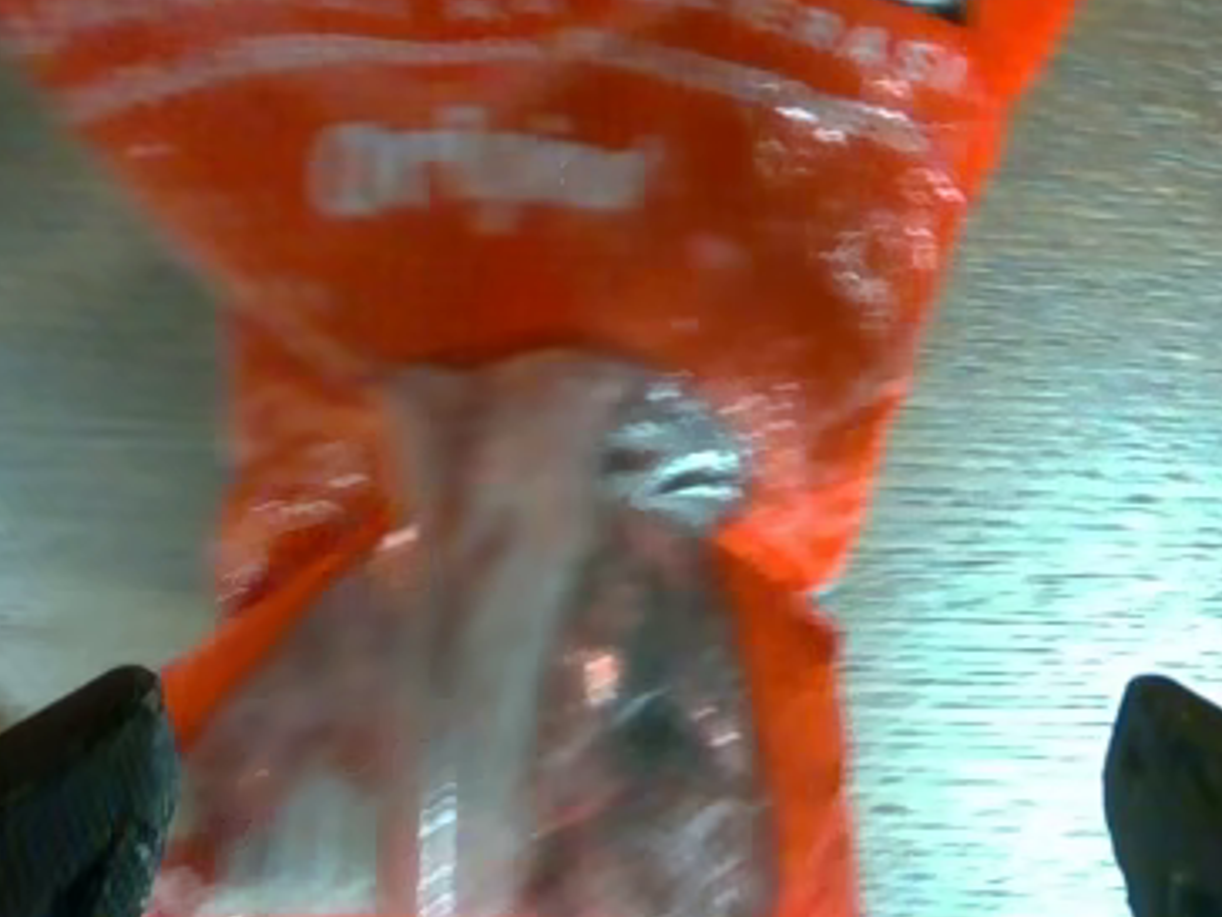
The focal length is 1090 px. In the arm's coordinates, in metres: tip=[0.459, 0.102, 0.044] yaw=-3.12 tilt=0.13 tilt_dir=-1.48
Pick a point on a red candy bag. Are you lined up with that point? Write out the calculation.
Red candy bag: at (535, 28)
Spot straight below the gripper: (634, 665)
Offset right in the picture ~ -0.010 m
Offset up in the picture ~ 0.058 m
Picture right, in the arm's axes = (cos(yaw), sin(yaw)) = (cos(-3.12), sin(-3.12)) = (-1.000, -0.022)
Picture up, in the arm's axes = (-sin(yaw), cos(yaw)) = (0.022, -1.000)
Move = offset right * picture right + offset up * picture up = -0.010 * (-1.000, -0.022) + 0.058 * (0.022, -1.000) = (0.011, -0.058) m
New position = tip + move = (0.459, 0.102) + (0.011, -0.058) = (0.470, 0.044) m
Length of the move = sqrt(0.011**2 + (-0.058)**2) = 0.059 m
Lined up (within 0.02 m)? 0.059 >= 0.02, so no
